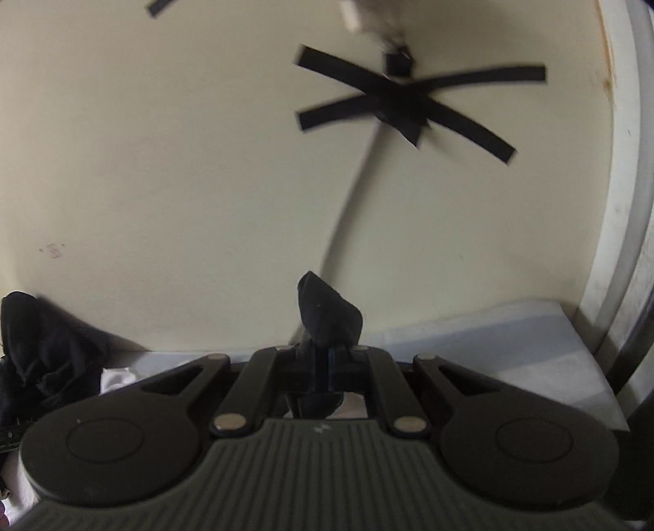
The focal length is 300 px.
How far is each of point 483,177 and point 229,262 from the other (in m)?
0.24

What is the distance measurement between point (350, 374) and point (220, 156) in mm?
214

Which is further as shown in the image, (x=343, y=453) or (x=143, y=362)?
(x=143, y=362)

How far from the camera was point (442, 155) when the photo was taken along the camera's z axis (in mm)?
209

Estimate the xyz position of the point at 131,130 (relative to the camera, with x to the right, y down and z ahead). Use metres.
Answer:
(-0.192, -0.138, 0.224)

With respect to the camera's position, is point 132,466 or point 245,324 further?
point 245,324

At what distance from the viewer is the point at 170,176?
0.803 ft

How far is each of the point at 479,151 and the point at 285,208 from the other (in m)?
0.17

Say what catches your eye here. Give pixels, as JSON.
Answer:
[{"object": "dark garment", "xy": [329, 315]}]

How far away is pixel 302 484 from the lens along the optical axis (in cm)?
4.1

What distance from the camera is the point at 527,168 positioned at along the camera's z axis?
0.654 feet

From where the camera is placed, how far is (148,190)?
254 mm

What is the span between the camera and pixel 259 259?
27.4 centimetres

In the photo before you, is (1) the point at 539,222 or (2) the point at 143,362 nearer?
(1) the point at 539,222

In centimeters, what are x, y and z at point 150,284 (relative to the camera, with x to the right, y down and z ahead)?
(-21.0, 1.5, 31.2)

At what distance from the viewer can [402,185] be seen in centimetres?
22.5

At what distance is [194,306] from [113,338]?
0.21 m

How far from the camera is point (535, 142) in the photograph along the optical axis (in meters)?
0.19
